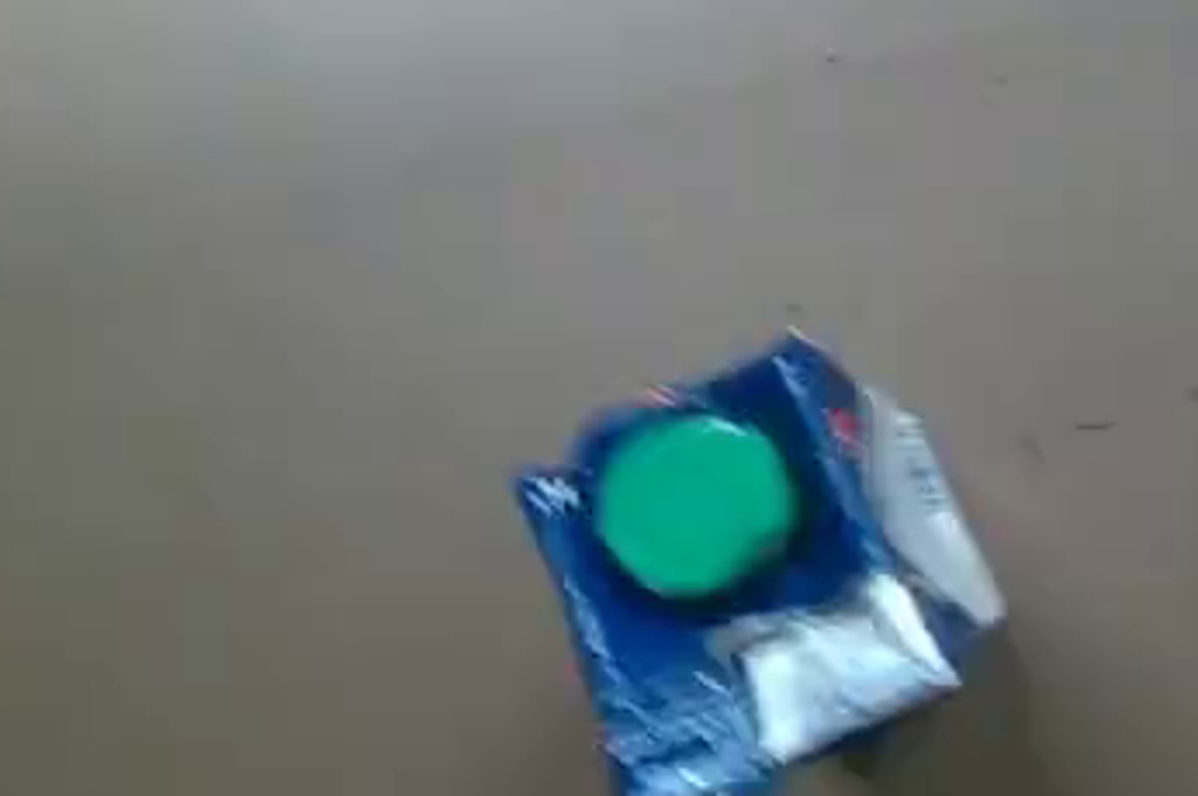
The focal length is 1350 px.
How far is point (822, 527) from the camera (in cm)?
24.3
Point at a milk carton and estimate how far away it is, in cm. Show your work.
Pixel: (735, 565)
Endpoints: (683, 387), (830, 749)
Apparent size = √((830 - 683)² + (749 - 387)²) = 391 px
True size ≈ 7.2 cm
Distance = focal length · true size / apparent size = 1350 · 7.2 / 391 = 24.9 cm
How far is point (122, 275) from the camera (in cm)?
47.4
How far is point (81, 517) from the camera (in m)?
0.466
